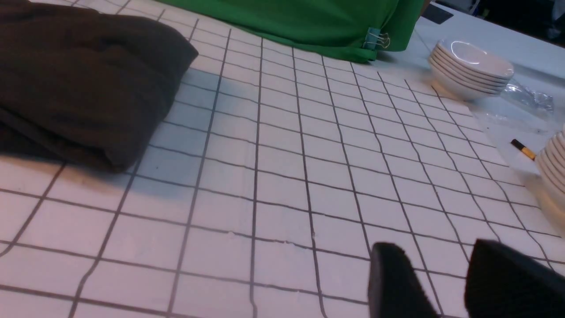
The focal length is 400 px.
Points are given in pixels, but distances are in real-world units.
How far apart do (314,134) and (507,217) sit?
0.223 metres

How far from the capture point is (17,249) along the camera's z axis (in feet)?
0.781

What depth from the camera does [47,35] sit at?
0.347m

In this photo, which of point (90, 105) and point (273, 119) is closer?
point (90, 105)

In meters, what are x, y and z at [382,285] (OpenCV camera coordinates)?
(0.020, 0.027, 0.089)

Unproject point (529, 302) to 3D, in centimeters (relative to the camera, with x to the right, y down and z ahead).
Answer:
(5.0, 2.9, 8.4)

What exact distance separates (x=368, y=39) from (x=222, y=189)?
1.232ft

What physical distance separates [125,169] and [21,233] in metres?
0.076

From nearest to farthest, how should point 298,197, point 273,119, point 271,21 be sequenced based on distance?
point 298,197 → point 273,119 → point 271,21

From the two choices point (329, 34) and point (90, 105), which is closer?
point (90, 105)

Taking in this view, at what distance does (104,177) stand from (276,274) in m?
0.148

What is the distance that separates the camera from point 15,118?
27.8cm

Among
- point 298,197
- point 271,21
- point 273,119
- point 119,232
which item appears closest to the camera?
point 119,232

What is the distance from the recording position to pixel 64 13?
374 mm

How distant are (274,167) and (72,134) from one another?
167 millimetres

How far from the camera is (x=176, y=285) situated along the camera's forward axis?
252 mm

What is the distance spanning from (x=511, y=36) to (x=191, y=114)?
3.043 ft

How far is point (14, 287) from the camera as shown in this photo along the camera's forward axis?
0.220 m

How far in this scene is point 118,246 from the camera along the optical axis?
0.856 ft

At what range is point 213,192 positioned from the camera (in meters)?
0.324

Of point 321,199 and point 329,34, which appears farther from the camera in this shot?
point 329,34

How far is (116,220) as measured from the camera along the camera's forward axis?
0.276 meters

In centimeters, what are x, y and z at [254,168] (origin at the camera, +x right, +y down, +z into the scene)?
(-3.3, 0.2, 36.4)
